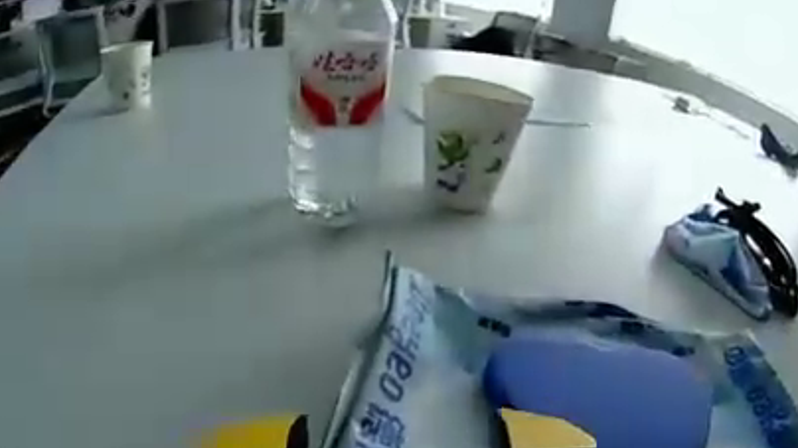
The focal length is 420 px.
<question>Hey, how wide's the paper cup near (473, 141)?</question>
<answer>56 mm</answer>
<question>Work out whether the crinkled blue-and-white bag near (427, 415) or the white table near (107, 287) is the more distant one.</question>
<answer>the white table</answer>
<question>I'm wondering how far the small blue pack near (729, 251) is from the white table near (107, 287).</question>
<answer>391 mm</answer>
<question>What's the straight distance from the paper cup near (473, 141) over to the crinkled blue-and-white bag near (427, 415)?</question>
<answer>170 mm</answer>
